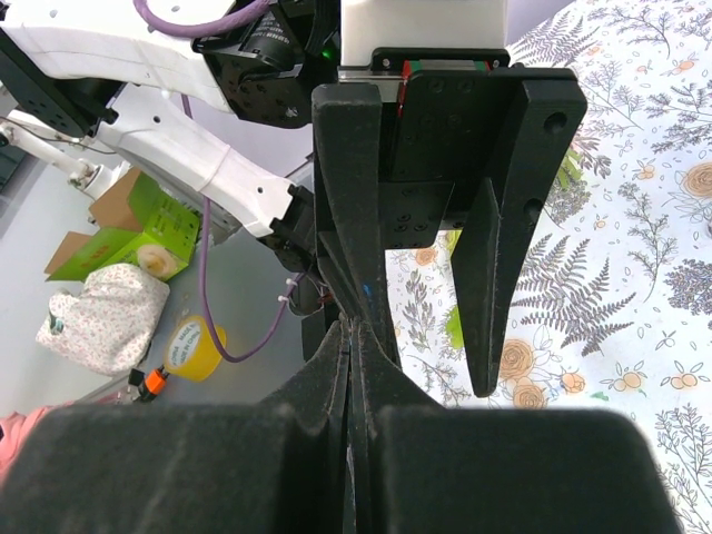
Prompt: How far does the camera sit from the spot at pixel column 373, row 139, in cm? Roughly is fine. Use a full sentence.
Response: From the viewpoint of this photo, the spot at pixel column 373, row 139 is 15 cm away.

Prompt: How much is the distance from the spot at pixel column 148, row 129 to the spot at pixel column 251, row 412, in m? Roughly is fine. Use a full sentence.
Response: The estimated distance from the spot at pixel column 251, row 412 to the spot at pixel column 148, row 129 is 0.45 m.

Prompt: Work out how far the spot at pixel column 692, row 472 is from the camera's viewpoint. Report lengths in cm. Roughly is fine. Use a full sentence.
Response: The distance between the lens and the spot at pixel column 692, row 472 is 30 cm.

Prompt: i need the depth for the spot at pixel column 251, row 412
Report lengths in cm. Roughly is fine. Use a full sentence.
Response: In this image, the depth of the spot at pixel column 251, row 412 is roughly 3 cm.

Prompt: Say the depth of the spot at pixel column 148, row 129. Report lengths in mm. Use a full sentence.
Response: From where the picture was taken, the spot at pixel column 148, row 129 is about 411 mm away.

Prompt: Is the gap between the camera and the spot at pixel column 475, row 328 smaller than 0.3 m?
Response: Yes

